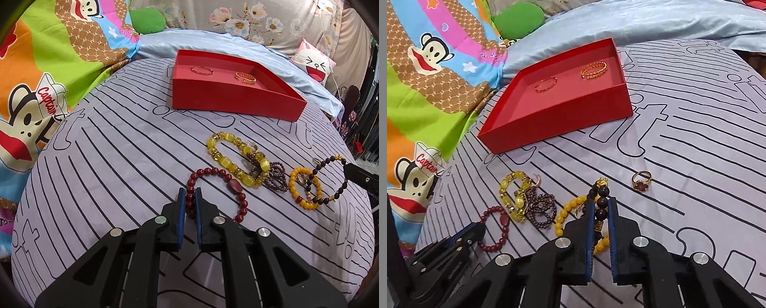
Given the light blue sheet at (662,19) and the striped sheet at (725,182), return the one closer to the camera.
=> the striped sheet
Say the depth of the surface at (728,218).
=> 12.0cm
Of the red stone at (641,184) and the surface at (702,4), which lies nearer to the camera?
=> the red stone at (641,184)
How far is the surface at (516,140) from where the picture was taken?
=> 28.7cm
Along the viewing direction, how far away is the surface at (543,242)?
=> 18.3cm
which is deeper the surface at (721,198) or the surface at (568,112)
=> the surface at (568,112)
Guess how far the surface at (483,73) is from the lens.
=> 61.6cm
